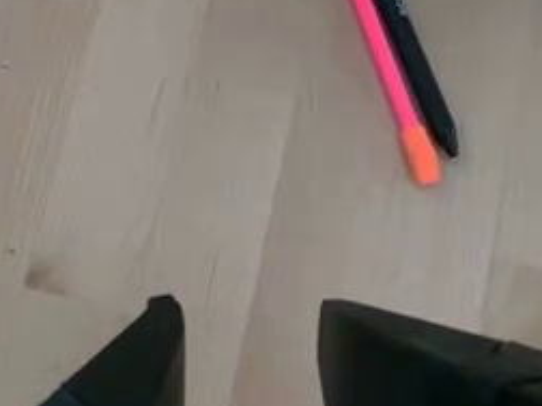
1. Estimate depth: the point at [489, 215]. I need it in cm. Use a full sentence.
Along the camera's viewing axis, the point at [489, 215] is 31.0 centimeters out.
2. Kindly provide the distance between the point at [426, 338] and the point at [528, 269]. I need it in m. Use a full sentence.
The point at [528, 269] lies at a distance from the point at [426, 338] of about 0.239 meters.
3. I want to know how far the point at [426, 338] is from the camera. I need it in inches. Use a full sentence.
From the lens, the point at [426, 338] is about 3.3 inches away.
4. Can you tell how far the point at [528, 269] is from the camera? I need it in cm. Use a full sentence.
The depth of the point at [528, 269] is 30.7 centimeters.
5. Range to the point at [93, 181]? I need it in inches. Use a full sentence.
From the lens, the point at [93, 181] is about 11.7 inches away.
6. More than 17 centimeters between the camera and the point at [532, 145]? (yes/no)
yes
